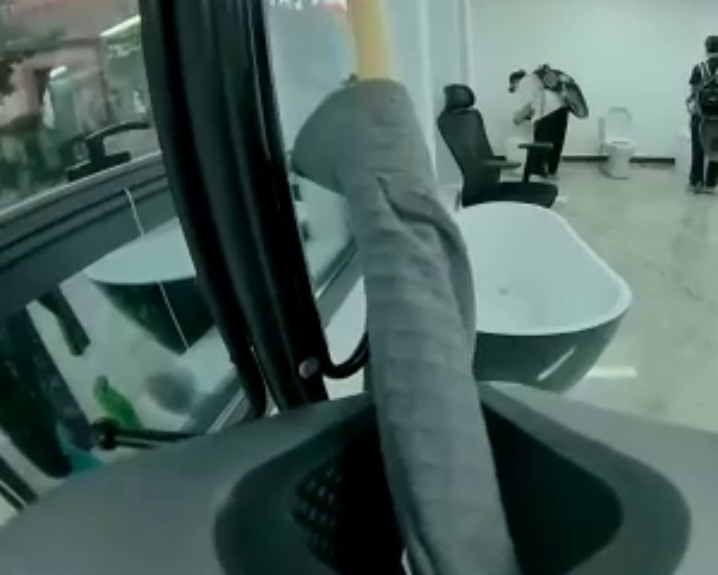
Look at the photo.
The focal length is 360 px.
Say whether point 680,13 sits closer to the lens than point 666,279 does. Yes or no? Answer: no
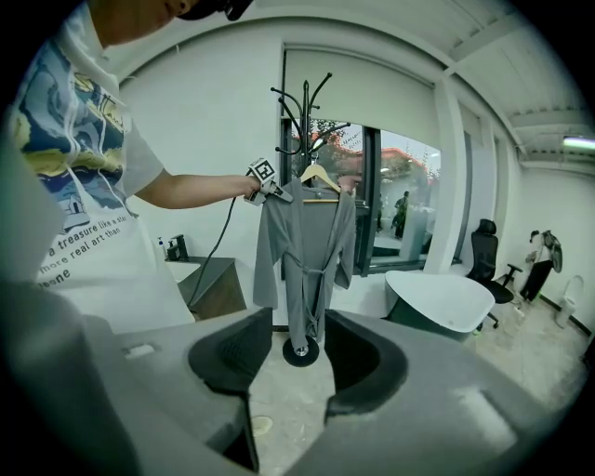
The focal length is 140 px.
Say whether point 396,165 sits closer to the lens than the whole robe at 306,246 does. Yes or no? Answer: no
